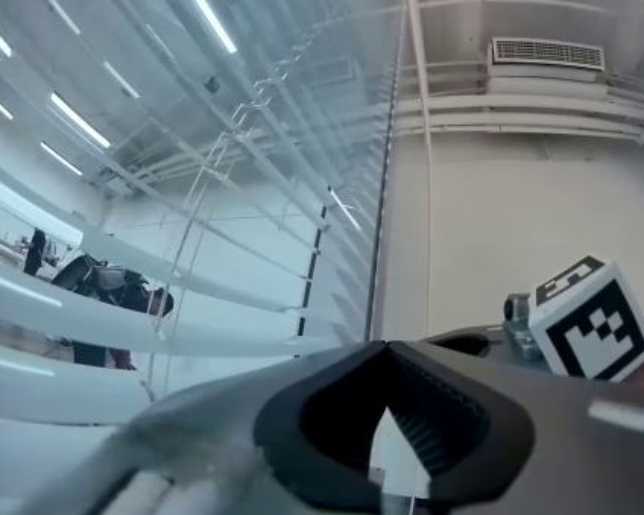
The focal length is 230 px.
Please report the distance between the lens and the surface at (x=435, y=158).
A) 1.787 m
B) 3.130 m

A)

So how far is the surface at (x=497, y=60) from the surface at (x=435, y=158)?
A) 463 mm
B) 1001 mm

B)

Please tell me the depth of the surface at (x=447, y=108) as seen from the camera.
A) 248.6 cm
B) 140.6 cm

B)

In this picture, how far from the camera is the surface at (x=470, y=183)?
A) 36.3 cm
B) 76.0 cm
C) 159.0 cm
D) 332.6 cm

C)

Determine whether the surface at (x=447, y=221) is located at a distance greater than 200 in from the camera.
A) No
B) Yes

A)

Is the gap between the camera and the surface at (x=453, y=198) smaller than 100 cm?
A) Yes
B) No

B)

